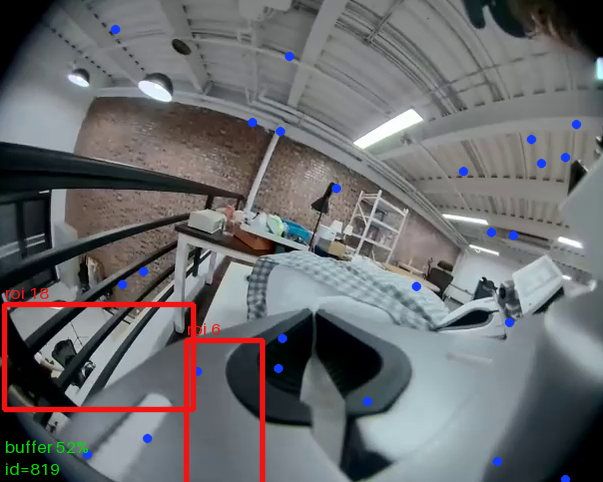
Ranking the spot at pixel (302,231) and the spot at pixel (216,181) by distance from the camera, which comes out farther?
spot at pixel (216,181)
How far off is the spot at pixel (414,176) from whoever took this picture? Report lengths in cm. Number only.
310
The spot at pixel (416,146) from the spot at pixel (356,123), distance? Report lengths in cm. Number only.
116
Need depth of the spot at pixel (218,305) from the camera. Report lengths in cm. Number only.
31
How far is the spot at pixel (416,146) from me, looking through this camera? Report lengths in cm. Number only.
168
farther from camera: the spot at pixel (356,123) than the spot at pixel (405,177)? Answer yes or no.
no
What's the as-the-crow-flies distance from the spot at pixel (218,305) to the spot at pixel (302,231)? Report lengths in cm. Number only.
88
